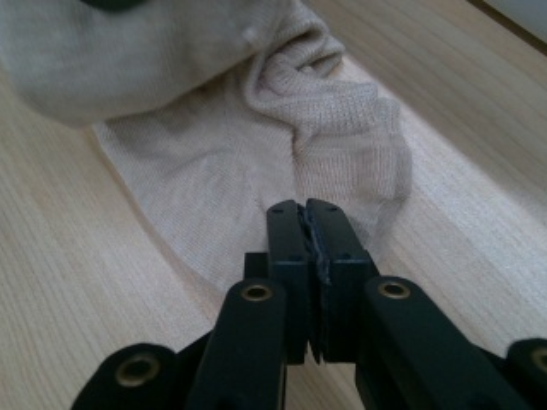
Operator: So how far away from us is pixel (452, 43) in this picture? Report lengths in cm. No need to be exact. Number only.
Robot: 13
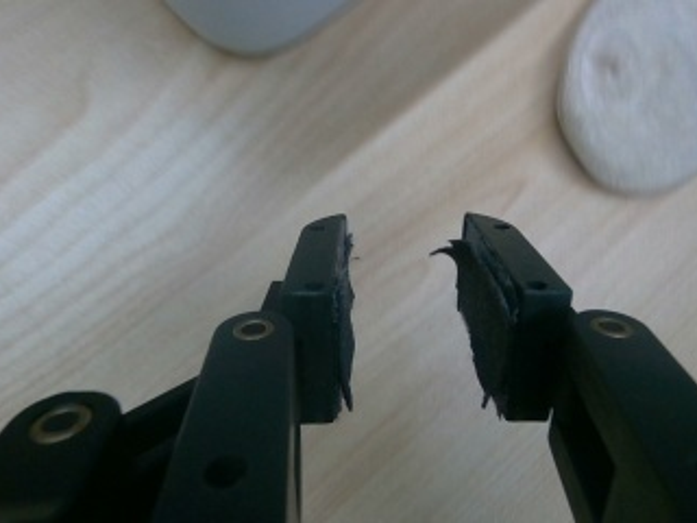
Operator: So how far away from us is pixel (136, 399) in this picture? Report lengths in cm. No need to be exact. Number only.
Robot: 16
